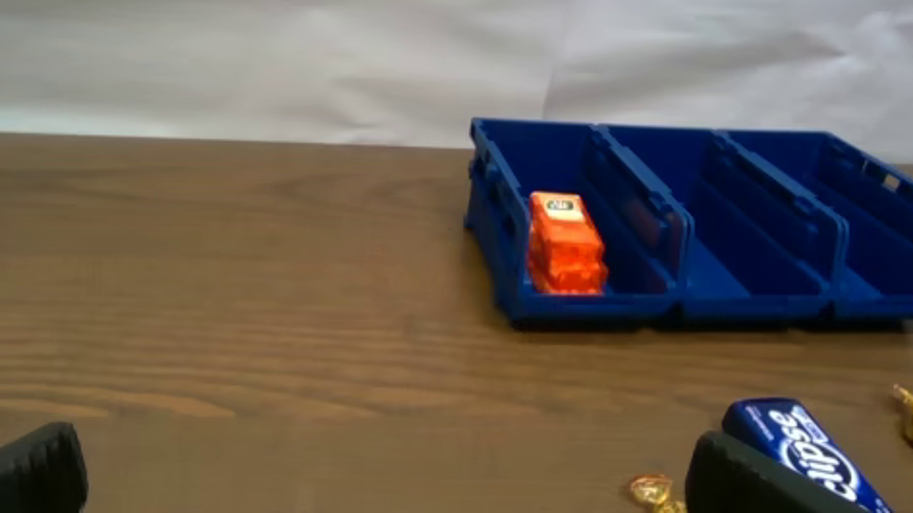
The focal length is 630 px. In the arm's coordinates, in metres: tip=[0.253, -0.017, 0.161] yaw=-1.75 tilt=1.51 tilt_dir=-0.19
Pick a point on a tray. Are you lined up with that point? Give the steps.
Tray: pixel (734, 276)
Where the gripper would land if lowered straight down: below the image
Error right in the image ≈ 0.259 m
Error up in the image ≈ 0.330 m
Image right, in the arm's axes = (cos(yaw), sin(yaw)) = (cos(-1.75), sin(-1.75)) = (-0.178, -0.984)
Image up, in the arm's axes = (-sin(yaw), cos(yaw)) = (0.984, -0.178)
Move = error right · image right + error up · image up = 0.259 · (-0.178, -0.984) + 0.330 · (0.984, -0.178) = (0.279, -0.314) m
Target = tip + move = (0.253, -0.017) + (0.279, -0.314) = (0.532, -0.331) m
Length of the move = √(0.279² + (-0.314)²) = 0.420 m
Lined up (within 0.02 m)? 0.420 ≥ 0.02, so no
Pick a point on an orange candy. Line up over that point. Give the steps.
Orange candy: pixel (564, 245)
Where the gripper would land if lowered straight down: below the image
Error right in the image ≈ 0.117 m
Error up in the image ≈ 0.290 m
Image right, in the arm's axes = (cos(yaw), sin(yaw)) = (cos(-1.75), sin(-1.75)) = (-0.178, -0.984)
Image up, in the arm's axes = (-sin(yaw), cos(yaw)) = (0.984, -0.178)
Move = error right · image right + error up · image up = 0.117 · (-0.178, -0.984) + 0.290 · (0.984, -0.178) = (0.265, -0.167) m
Target = tip + move = (0.253, -0.017) + (0.265, -0.167) = (0.518, -0.184) m
Length of the move = √(0.265² + (-0.167)²) = 0.313 m
Lined up to begin with (within 0.02 m)? 0.313 ≥ 0.02, so no
